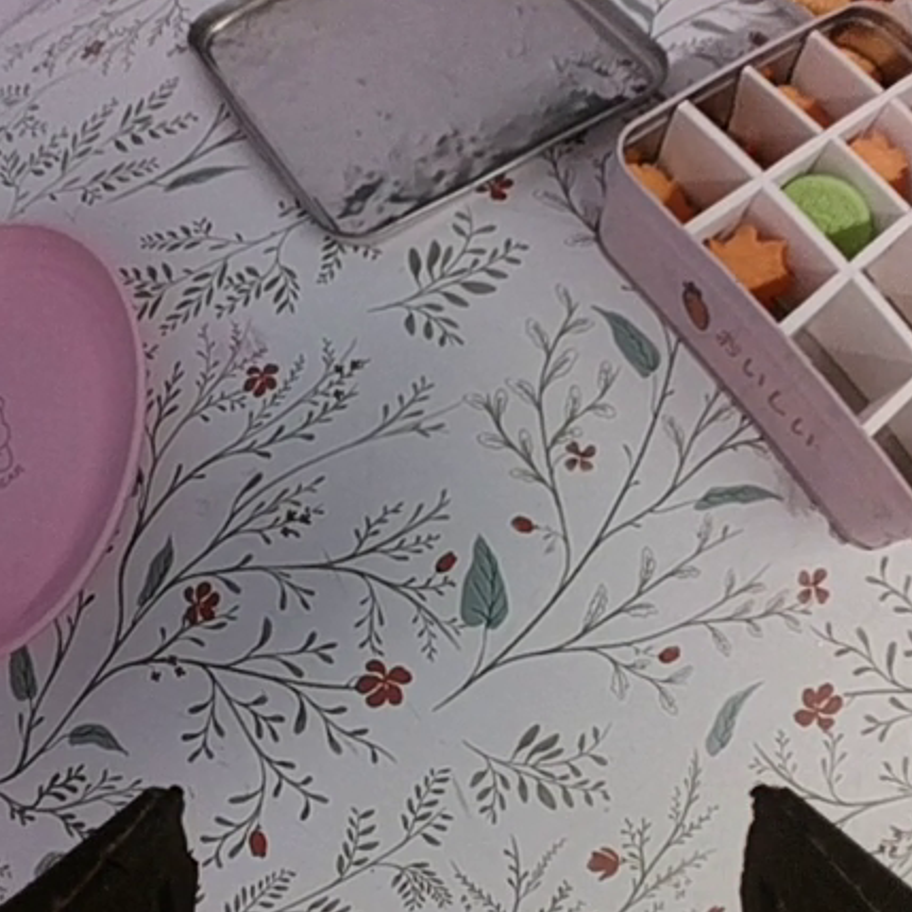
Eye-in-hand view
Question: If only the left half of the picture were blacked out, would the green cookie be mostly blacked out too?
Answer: no

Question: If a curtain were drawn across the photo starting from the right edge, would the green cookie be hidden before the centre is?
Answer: yes

